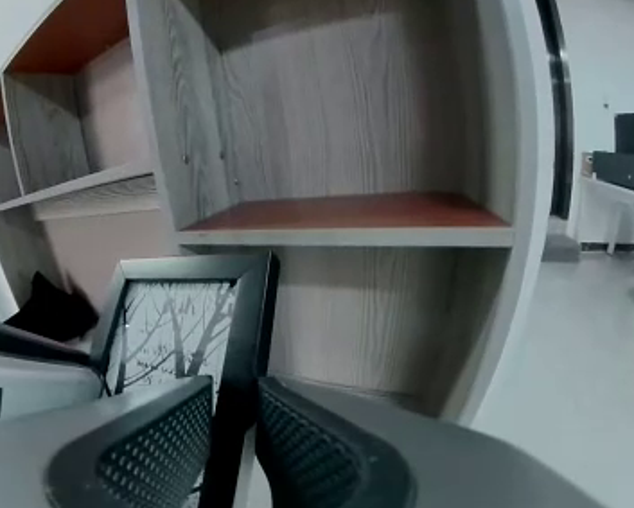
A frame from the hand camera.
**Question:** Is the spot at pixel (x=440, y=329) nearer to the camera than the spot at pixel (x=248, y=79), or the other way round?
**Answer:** The spot at pixel (x=248, y=79)

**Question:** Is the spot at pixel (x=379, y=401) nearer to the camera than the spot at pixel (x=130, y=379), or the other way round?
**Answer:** The spot at pixel (x=130, y=379)

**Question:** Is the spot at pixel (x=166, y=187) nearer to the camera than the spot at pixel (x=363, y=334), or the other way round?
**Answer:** The spot at pixel (x=166, y=187)

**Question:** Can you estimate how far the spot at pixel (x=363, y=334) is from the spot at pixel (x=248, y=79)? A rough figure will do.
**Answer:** 0.34 m

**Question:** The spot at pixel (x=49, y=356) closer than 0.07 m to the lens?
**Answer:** No

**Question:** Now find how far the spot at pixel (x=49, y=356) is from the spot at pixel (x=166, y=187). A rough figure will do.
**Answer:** 0.15 m

